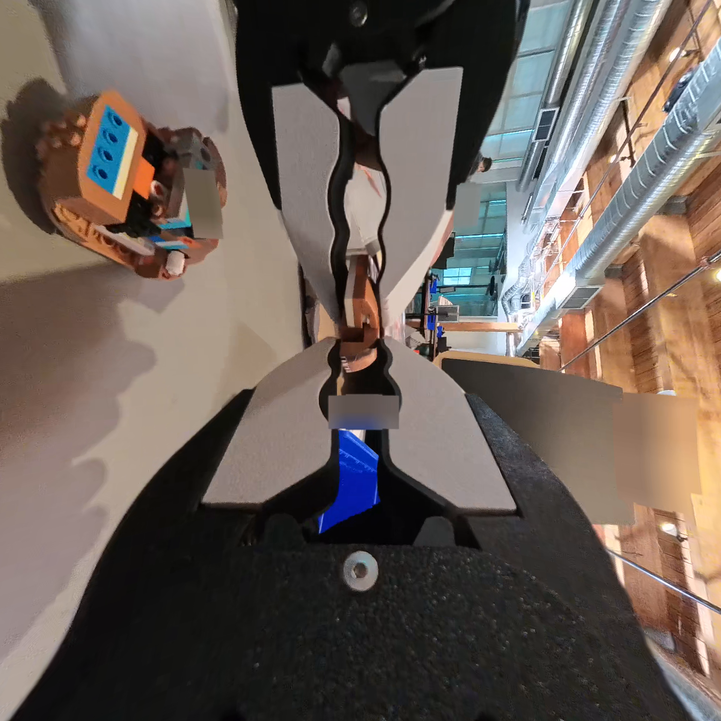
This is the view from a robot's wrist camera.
The scene depth at the surface at (x=196, y=398) is 21 centimetres.
The distance from the surface at (x=654, y=206) to the surface at (x=196, y=398) is 400 centimetres.
Looking through the camera, the surface at (x=538, y=496) is about 7 centimetres away.
